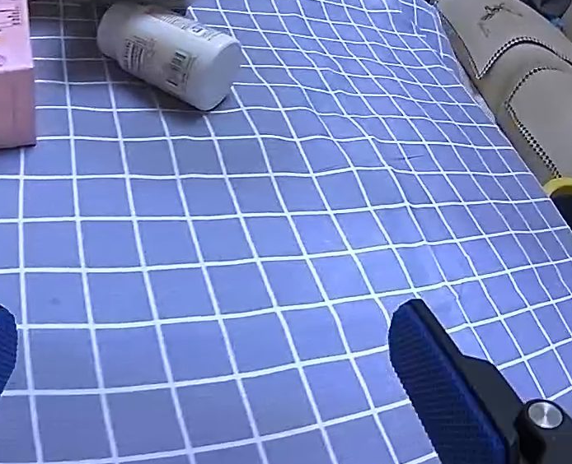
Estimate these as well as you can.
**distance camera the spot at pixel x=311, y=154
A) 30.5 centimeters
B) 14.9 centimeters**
A

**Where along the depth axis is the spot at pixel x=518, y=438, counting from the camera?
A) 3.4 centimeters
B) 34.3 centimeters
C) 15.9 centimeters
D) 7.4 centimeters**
D

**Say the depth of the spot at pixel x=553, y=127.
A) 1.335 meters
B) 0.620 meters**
A

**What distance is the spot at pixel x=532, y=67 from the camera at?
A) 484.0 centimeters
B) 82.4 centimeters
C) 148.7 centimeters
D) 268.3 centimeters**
C

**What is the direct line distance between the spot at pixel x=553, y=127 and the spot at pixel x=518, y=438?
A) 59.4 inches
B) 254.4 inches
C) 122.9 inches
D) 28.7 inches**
A

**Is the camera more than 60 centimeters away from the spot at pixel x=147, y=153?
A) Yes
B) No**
B

